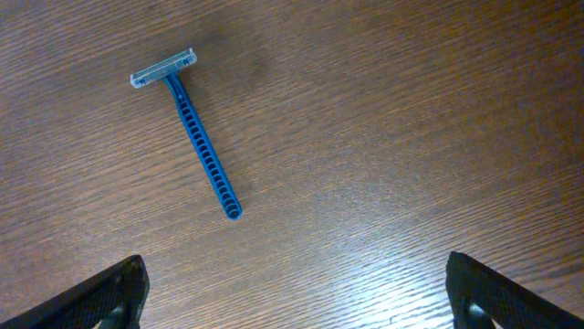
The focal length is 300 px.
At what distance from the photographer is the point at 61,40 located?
20.3 cm

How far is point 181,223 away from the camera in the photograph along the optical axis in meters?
0.211

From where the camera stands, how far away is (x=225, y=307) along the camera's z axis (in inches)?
8.47

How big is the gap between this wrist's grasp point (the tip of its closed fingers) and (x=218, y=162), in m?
0.122

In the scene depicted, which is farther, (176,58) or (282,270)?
(282,270)

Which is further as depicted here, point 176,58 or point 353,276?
point 353,276

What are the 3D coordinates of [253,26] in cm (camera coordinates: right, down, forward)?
(-2.5, -9.5, 20.6)

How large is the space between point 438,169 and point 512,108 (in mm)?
70

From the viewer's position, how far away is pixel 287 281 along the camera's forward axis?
0.706 ft

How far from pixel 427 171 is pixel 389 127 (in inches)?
1.68

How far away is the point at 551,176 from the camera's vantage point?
217 mm

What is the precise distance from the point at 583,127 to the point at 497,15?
0.104 metres

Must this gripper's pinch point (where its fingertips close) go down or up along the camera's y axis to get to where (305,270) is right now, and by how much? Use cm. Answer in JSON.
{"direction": "down", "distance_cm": 4.3}

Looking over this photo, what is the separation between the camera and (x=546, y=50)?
21.3 centimetres

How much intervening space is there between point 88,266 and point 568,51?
1.246 feet

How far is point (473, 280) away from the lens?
0.076m

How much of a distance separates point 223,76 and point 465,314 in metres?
0.189

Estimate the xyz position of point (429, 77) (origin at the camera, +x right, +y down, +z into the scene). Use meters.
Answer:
(0.100, -0.062, 0.211)

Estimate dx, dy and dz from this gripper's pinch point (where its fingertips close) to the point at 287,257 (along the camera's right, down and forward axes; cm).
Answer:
(-0.1, 3.3, 12.0)

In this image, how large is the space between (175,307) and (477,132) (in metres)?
0.254

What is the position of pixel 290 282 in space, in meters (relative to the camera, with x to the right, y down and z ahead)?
(0.001, 0.087, 0.215)

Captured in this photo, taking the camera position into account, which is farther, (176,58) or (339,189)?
(339,189)

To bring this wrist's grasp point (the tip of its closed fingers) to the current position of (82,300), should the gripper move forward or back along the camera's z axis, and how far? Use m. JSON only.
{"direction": "back", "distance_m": 0.025}

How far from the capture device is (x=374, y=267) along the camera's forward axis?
0.217 m

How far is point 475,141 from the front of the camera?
0.214 meters
